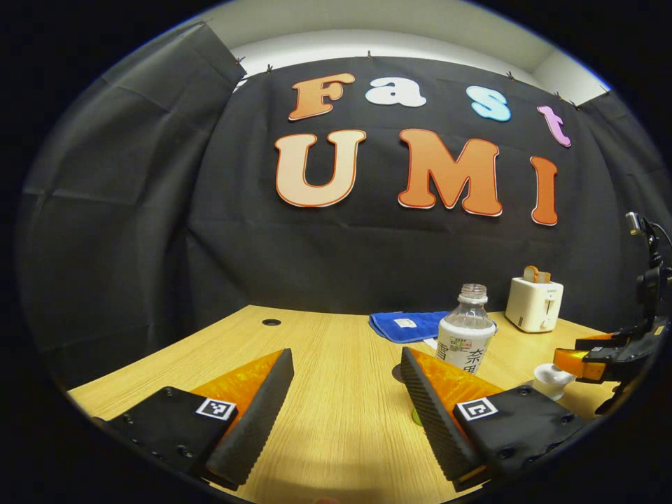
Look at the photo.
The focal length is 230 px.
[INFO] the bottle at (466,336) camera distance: 17 centimeters
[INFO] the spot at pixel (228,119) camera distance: 64 centimeters
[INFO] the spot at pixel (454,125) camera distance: 60 centimeters
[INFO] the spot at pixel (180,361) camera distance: 30 centimeters
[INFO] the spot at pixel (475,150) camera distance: 59 centimeters
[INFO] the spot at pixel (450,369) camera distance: 10 centimeters
